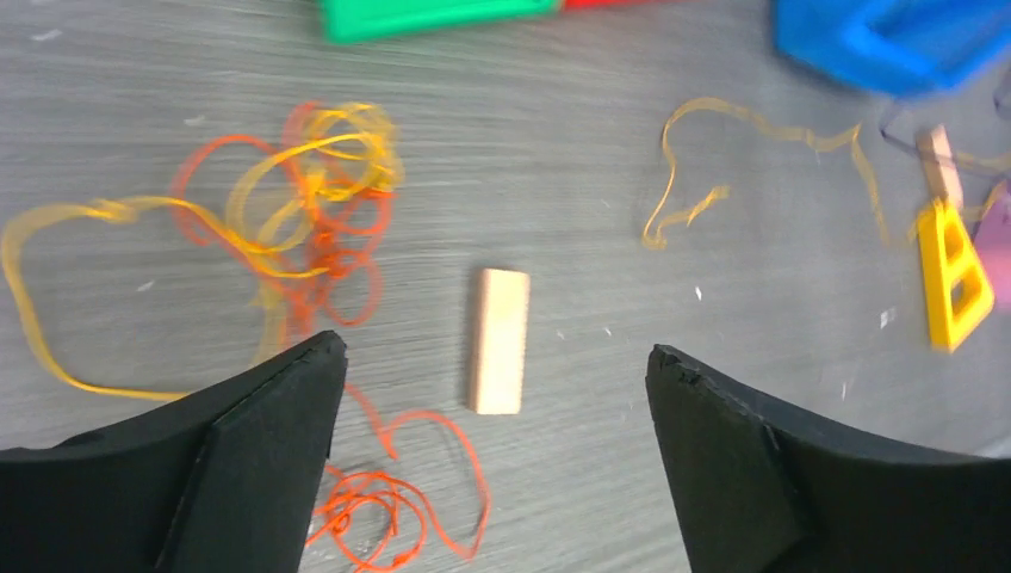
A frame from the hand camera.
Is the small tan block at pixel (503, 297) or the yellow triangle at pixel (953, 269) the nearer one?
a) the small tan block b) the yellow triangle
a)
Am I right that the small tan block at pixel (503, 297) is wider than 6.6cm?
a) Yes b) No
b)
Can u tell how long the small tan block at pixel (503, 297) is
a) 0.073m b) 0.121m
a)
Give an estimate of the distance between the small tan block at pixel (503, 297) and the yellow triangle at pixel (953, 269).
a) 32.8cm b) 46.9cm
b)
